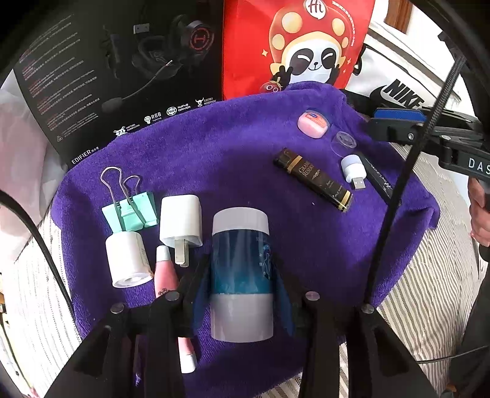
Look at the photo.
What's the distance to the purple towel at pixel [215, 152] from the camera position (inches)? It's roughly 6.6 inches from the lens.
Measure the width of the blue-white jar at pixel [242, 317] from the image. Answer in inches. Something like 1.2 inches.
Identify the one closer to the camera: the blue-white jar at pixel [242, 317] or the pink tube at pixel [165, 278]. It looks like the blue-white jar is nearer.
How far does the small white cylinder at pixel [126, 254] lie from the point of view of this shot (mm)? Approximately 98 millimeters.
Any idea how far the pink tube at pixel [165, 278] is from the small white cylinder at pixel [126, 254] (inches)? 1.2 inches
